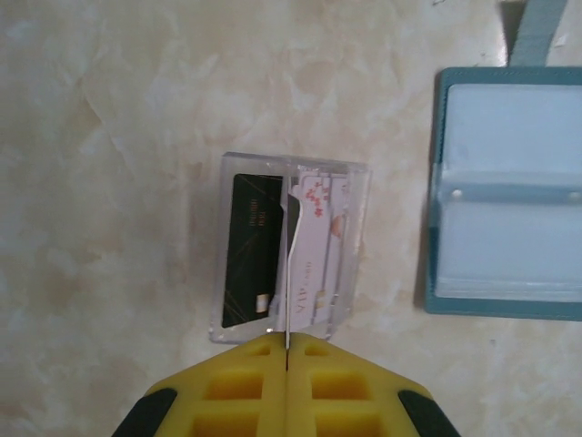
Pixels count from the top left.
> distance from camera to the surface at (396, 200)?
23.7 centimetres
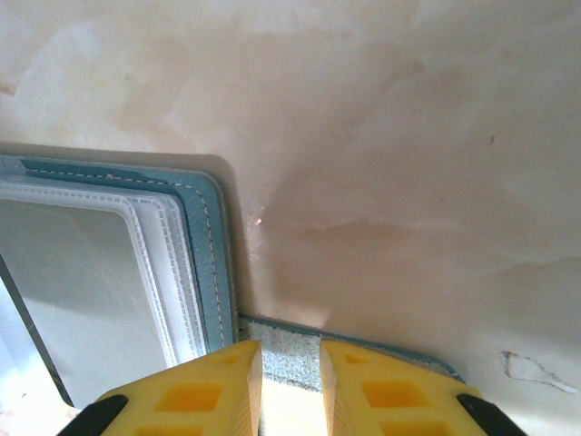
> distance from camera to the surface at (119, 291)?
9.5 centimetres
